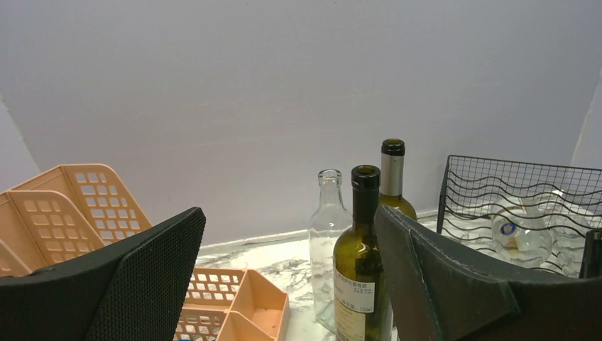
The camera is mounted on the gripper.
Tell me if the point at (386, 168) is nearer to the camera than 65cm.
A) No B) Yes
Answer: B
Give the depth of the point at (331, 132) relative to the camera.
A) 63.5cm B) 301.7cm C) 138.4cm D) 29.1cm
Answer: A
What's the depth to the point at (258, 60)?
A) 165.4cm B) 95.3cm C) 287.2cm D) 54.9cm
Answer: D
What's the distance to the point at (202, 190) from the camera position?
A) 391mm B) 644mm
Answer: B
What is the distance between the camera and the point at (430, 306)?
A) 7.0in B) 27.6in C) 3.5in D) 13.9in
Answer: C
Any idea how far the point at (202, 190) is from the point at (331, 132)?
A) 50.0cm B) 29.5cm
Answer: B
